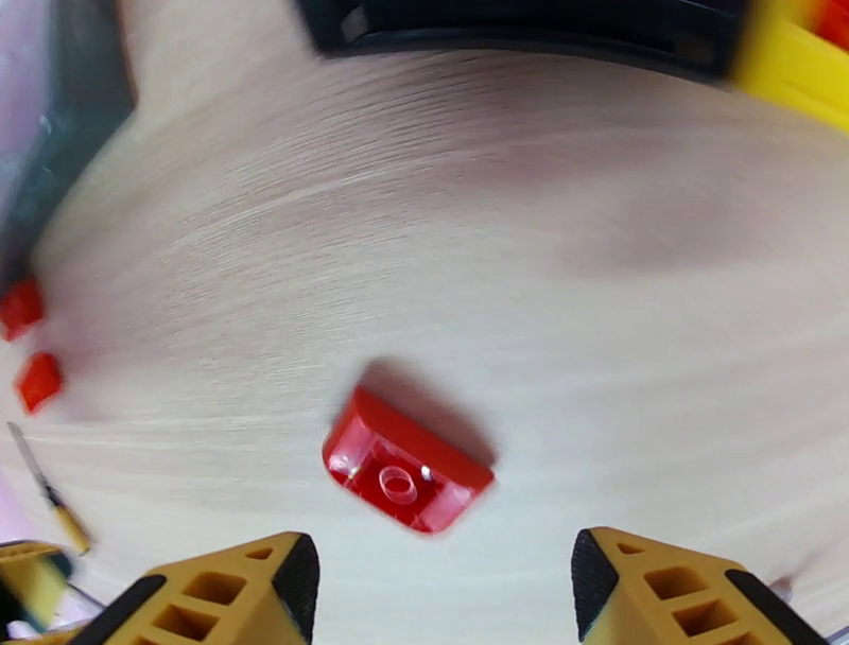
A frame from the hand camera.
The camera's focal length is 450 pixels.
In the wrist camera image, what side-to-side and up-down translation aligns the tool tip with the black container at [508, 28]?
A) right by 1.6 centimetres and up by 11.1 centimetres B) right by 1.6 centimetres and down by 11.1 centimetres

A)

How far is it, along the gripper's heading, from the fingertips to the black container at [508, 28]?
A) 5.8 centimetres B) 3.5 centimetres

A)

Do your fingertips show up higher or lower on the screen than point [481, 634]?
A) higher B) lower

A)

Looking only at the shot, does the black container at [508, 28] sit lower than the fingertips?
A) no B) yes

A)

